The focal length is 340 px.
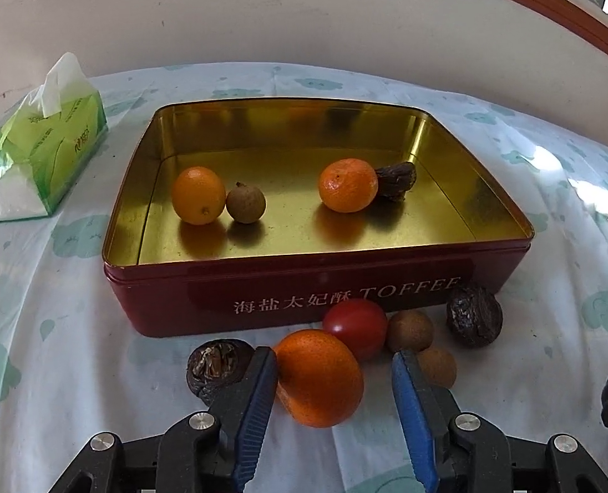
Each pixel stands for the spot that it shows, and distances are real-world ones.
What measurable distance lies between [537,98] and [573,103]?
115 millimetres

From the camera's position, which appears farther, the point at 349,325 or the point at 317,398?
the point at 349,325

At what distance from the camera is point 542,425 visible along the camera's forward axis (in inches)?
5.20

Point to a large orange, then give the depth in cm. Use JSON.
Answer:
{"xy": [319, 378], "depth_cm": 11.3}

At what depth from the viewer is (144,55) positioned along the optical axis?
57.3cm

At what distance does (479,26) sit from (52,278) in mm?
753

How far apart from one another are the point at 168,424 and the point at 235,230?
0.127m

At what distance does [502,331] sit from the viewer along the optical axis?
0.177 metres

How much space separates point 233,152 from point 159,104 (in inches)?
6.50

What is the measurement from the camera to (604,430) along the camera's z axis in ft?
0.405

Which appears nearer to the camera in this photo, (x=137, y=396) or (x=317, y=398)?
(x=317, y=398)

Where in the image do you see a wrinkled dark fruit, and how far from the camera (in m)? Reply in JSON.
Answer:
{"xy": [397, 180], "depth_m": 0.234}

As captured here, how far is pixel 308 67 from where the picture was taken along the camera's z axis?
48.6 cm

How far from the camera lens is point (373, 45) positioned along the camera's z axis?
56.6 cm

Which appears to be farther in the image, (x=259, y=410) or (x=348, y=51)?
(x=348, y=51)

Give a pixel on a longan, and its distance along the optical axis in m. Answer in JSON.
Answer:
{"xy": [246, 203], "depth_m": 0.211}

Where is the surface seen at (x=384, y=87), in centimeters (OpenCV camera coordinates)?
(11.5, -24.1, 46.4)

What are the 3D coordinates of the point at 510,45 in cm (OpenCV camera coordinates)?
(41.0, -42.8, 52.0)

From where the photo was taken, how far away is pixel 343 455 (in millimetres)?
127

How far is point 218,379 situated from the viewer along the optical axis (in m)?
0.130
